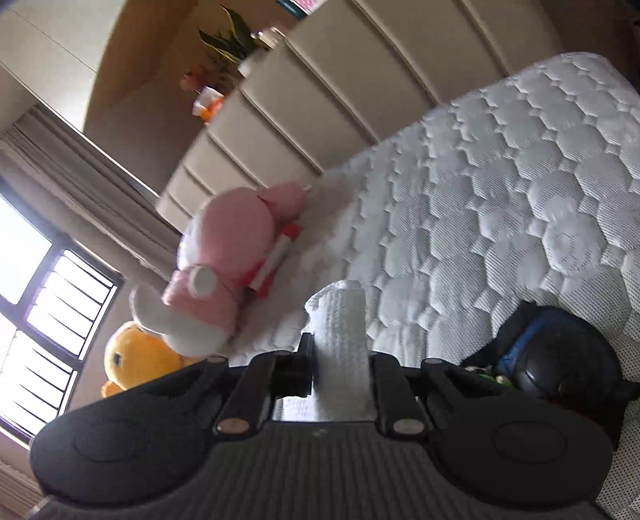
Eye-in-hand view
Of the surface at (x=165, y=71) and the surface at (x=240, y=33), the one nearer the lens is the surface at (x=240, y=33).
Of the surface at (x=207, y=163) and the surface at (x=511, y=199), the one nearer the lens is the surface at (x=511, y=199).
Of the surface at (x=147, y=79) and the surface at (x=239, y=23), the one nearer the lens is the surface at (x=239, y=23).
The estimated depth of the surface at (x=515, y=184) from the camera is 299 millimetres.
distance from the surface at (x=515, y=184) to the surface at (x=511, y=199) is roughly 24 millimetres
